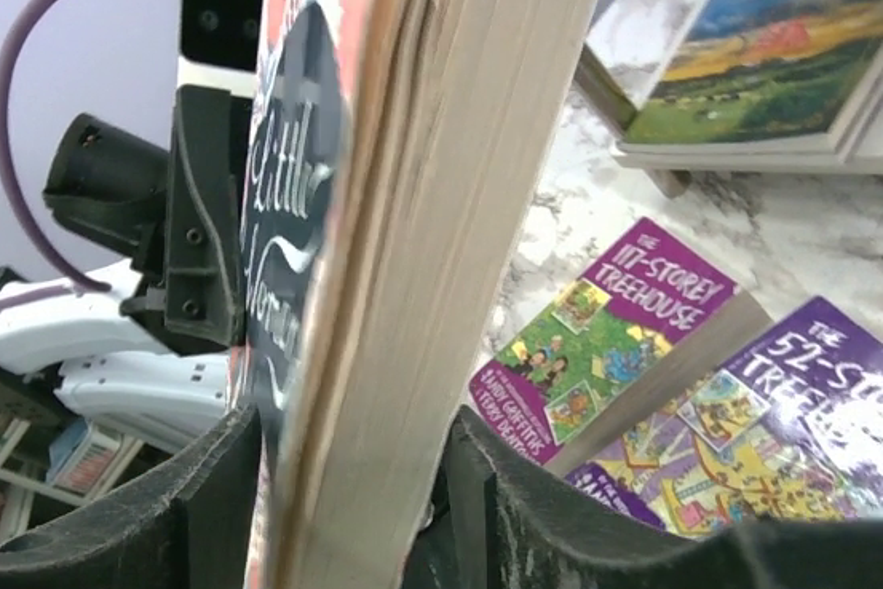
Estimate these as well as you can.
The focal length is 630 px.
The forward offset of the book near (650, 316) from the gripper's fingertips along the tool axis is 20.5 cm.
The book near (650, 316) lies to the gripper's right.
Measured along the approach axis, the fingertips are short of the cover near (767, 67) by 28.8 cm.
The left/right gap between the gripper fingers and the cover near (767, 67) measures 24.7 cm right.
